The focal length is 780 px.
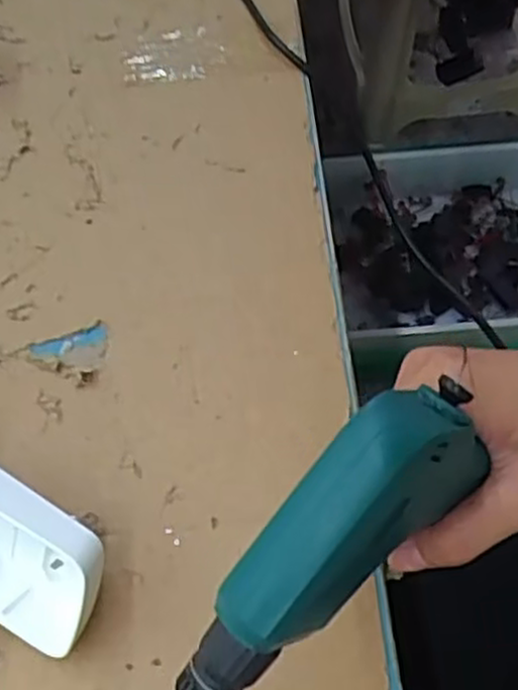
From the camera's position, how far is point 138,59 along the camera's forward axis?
491 millimetres

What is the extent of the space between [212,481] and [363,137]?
1231mm

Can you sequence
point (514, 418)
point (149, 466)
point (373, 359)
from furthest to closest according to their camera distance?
point (373, 359) → point (149, 466) → point (514, 418)

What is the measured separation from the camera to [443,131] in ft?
4.294

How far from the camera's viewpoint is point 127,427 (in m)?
0.374

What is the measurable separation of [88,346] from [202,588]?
0.137 metres

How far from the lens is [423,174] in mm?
1289

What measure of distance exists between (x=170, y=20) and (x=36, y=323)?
22.1cm

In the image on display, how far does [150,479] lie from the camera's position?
36.0cm

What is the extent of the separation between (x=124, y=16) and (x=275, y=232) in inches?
7.57

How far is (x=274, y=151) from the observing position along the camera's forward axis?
449 millimetres

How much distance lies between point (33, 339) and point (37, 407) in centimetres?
3.9

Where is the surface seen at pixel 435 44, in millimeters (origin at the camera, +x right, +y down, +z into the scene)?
(325, -549, 1468)

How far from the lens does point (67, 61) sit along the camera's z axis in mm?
491

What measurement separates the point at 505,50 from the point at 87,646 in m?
1.417

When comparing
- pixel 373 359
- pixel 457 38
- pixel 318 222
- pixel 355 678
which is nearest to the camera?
pixel 355 678

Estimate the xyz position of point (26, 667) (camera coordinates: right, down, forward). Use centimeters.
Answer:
(-9.7, 13.5, 32.3)

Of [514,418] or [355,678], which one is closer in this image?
[514,418]

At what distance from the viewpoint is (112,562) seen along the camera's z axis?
1.123 feet

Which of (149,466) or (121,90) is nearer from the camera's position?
(149,466)

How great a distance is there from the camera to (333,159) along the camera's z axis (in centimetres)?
124.0

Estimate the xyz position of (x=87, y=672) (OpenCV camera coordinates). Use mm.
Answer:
(-71, 136, 320)
